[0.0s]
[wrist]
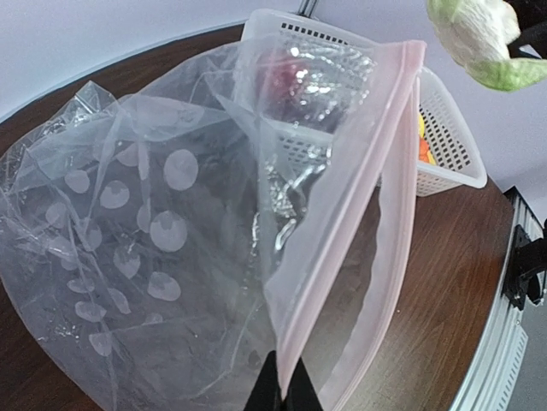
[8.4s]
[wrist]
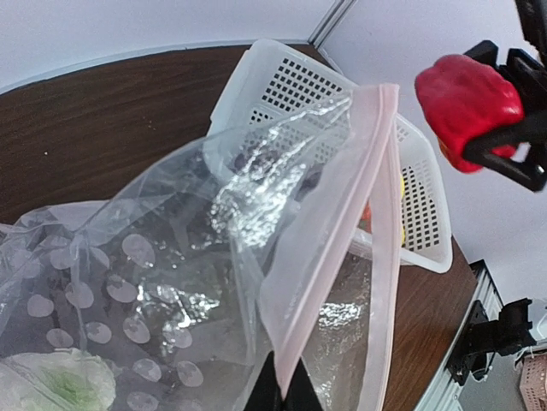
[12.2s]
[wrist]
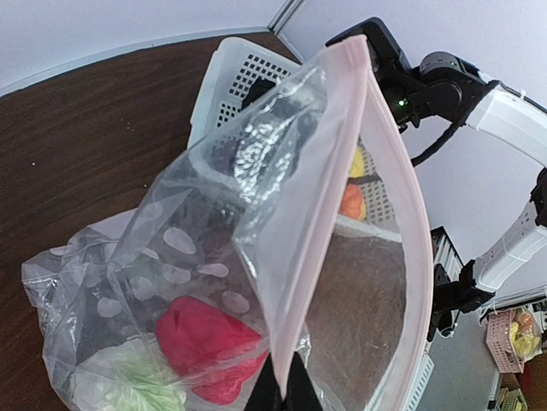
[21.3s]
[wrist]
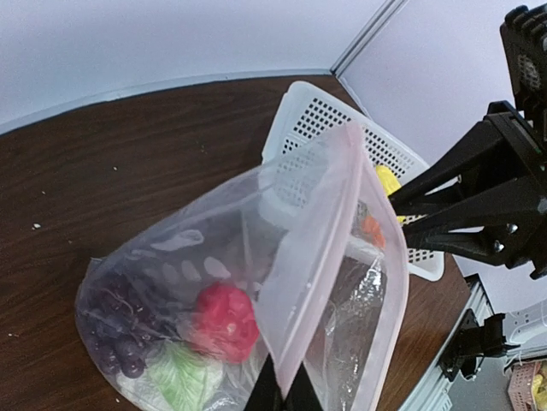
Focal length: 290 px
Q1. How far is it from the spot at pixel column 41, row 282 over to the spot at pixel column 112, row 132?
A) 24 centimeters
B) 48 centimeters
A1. A)

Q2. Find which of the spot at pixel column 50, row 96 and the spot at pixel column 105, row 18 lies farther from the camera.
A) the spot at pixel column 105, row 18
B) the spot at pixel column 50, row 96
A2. B)

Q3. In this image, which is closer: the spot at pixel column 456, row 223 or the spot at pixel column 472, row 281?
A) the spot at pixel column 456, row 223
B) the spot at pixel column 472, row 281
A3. A)

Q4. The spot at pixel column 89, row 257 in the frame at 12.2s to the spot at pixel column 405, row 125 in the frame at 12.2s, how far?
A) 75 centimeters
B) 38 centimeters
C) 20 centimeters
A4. B)

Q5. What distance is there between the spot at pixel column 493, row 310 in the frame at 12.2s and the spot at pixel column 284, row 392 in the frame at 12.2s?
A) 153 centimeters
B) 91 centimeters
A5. B)

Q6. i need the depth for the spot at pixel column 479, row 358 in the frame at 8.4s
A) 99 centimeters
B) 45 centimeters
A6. B)

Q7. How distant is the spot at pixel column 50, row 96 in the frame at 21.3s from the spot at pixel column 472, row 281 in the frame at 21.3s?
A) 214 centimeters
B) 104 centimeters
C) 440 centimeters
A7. B)

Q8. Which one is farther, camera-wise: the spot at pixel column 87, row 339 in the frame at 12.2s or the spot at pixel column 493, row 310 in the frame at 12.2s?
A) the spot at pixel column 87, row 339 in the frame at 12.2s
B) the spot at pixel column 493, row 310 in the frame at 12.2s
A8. B)

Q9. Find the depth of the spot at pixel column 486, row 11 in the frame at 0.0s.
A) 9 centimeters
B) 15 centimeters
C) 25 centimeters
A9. B)

